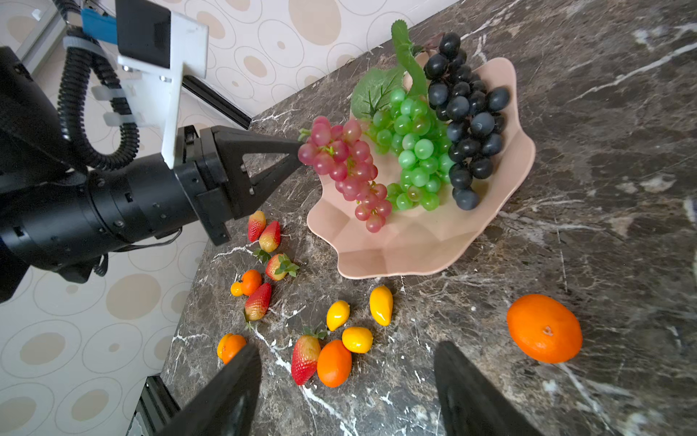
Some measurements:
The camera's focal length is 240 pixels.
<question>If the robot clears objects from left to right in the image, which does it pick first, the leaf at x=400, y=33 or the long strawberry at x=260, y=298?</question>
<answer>the long strawberry</answer>
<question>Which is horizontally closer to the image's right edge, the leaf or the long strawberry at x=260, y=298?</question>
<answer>the leaf</answer>
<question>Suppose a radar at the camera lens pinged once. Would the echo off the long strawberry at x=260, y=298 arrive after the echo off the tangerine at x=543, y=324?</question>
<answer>yes</answer>
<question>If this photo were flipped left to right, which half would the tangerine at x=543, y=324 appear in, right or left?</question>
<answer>left</answer>
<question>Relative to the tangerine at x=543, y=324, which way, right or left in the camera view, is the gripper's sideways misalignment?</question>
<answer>left</answer>
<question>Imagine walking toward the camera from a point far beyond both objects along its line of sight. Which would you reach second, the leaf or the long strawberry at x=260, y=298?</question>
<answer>the leaf</answer>
